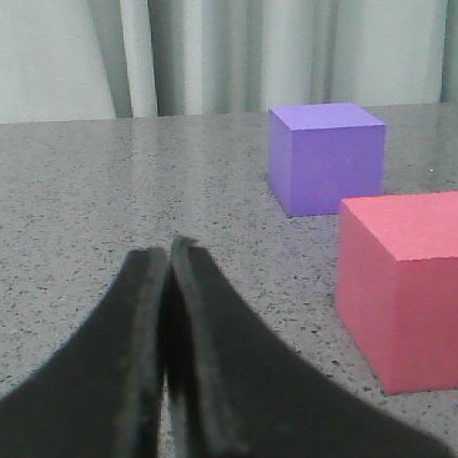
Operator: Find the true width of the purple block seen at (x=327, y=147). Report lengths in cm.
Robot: 7.7
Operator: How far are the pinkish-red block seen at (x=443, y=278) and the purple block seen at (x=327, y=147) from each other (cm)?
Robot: 16.7
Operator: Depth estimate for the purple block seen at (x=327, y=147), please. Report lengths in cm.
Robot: 38.7
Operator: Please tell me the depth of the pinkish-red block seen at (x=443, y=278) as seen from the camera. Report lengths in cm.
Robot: 22.7
